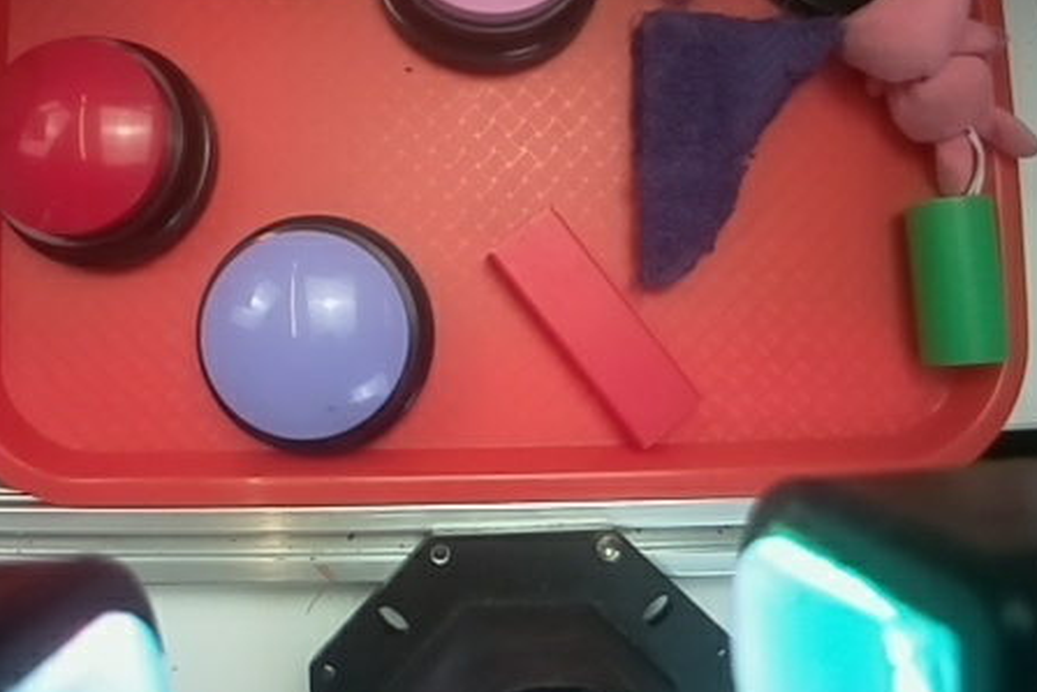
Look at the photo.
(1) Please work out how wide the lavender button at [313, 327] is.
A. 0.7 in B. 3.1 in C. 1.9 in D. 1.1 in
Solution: B
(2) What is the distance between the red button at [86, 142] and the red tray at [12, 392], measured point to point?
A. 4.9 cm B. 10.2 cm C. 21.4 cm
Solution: B
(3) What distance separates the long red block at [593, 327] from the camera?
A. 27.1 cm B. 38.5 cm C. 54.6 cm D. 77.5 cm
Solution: A
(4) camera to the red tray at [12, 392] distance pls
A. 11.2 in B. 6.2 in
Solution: A
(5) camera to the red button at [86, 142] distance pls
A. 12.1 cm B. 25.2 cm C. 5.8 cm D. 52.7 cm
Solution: B
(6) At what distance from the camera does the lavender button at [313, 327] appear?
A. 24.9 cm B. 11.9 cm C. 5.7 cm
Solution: A
